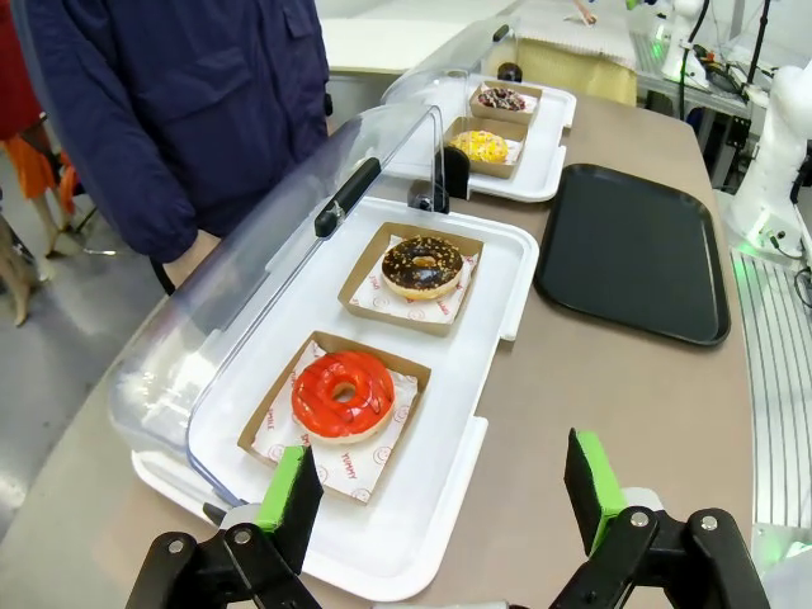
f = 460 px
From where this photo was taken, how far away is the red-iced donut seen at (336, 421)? 0.40 metres
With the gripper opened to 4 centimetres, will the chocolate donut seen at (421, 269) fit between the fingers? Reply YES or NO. NO
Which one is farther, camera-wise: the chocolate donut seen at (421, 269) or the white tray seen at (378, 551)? the chocolate donut
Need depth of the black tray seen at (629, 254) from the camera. 0.58 metres
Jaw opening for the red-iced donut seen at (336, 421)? 0.09 metres
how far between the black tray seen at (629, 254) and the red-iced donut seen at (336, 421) 0.45 metres
